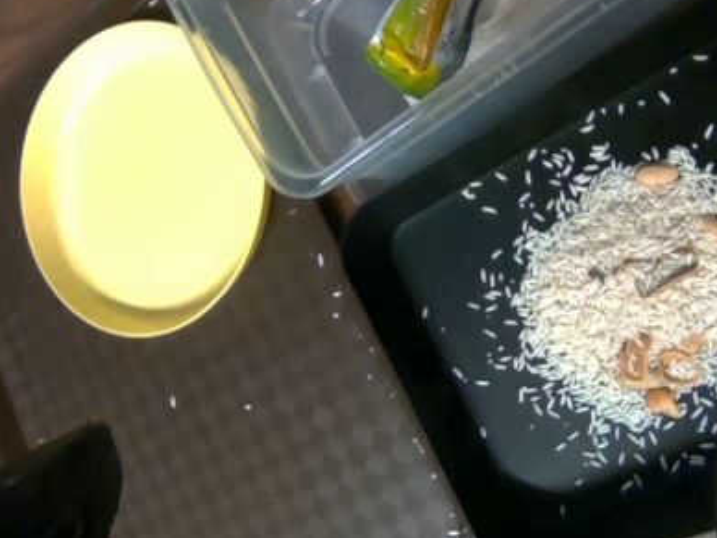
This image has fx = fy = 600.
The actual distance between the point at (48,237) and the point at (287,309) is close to 17.7 cm.
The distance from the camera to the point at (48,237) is 40.4 cm.
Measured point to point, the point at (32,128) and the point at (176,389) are 19.1 cm apart.
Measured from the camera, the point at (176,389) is 38.0 cm away.
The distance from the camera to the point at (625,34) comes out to 23.7 cm.
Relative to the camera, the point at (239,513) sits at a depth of 36.4 cm.
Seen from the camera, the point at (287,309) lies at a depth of 34.4 cm.
